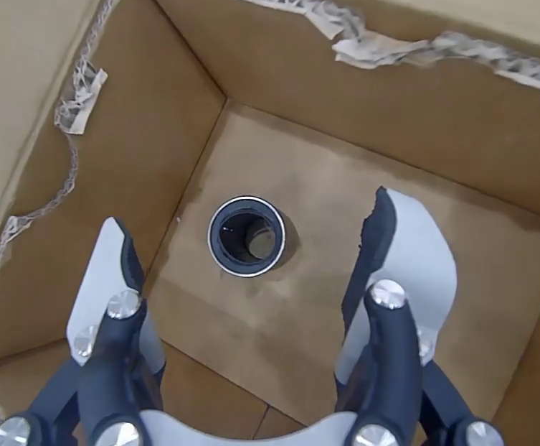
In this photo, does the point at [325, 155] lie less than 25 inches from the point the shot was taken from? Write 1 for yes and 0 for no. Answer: 1
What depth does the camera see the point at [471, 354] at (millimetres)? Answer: roughly 243 millimetres
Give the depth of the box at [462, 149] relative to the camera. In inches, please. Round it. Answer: roughly 8 inches
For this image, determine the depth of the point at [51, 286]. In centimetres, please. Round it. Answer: roughly 20 centimetres
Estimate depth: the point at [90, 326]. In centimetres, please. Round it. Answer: roughly 9 centimetres
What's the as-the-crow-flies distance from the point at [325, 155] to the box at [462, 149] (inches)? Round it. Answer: roughly 4 inches
